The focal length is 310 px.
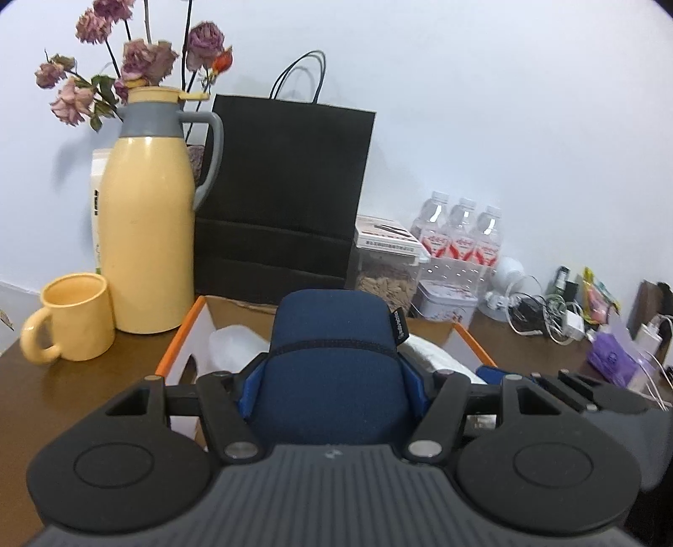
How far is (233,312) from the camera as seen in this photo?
1.165 feet

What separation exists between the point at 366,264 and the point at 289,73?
37.4 cm

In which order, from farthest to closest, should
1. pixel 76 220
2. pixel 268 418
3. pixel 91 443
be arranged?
pixel 76 220 > pixel 268 418 > pixel 91 443

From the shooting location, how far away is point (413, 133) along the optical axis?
53.2cm

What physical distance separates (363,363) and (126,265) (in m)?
0.336

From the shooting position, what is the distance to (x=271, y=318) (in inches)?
14.32

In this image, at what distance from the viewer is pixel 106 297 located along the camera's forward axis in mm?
302

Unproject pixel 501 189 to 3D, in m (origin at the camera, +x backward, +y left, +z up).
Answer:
(-0.578, -0.353, 0.194)

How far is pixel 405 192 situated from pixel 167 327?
0.471 meters

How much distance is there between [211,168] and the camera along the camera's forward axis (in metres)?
0.338

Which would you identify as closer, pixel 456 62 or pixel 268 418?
pixel 268 418

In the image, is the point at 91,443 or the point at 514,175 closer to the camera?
the point at 91,443

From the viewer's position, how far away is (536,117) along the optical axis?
0.518m

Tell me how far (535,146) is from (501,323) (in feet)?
1.315

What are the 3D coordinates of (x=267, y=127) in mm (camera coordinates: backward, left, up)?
(-424, 100, 230)

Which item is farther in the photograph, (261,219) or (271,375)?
(261,219)

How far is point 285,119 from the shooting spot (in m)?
0.421

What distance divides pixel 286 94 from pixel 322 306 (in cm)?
50.1

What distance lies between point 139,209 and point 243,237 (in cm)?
18.9

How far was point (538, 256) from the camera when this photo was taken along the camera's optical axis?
640 millimetres

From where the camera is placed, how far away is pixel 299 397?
0.102 metres

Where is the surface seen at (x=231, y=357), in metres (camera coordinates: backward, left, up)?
(-0.244, 0.085, -0.062)

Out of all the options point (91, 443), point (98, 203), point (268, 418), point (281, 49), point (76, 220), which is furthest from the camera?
point (76, 220)
